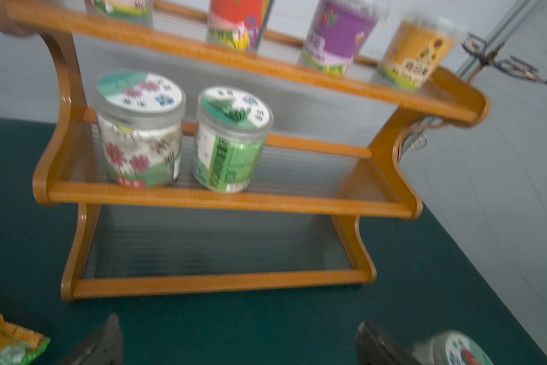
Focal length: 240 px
Query: Give me the width of the seed jar located at (233, 116), please.
Result: 2.9 inches.
Query: What distance separates the seed jar located at (233, 116) from the camera?
Result: 9.4 inches.
Query: Say how far the seed jar located at (233, 116) is from the pink-flower jar located at (139, 102).
Result: 3.4 inches.
